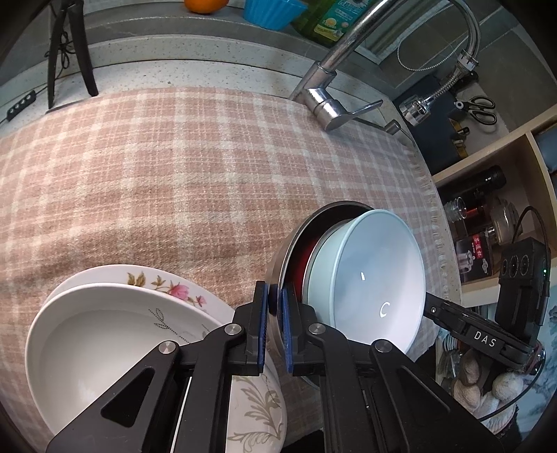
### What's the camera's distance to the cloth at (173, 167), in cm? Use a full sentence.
Looking through the camera, the cloth at (173, 167) is about 17.2 centimeters away.

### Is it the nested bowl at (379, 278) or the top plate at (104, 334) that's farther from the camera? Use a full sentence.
Of the pair the nested bowl at (379, 278) and the top plate at (104, 334), the one farther out is the nested bowl.

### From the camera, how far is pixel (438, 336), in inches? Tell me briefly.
The distance from the camera to pixel (438, 336) is 12.4 inches.

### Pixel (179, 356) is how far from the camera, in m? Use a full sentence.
The estimated depth of pixel (179, 356) from the camera is 0.064 meters.

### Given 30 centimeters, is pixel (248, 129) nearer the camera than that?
yes

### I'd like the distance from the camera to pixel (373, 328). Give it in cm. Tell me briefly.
Along the camera's viewing axis, pixel (373, 328) is 13.6 centimeters out.

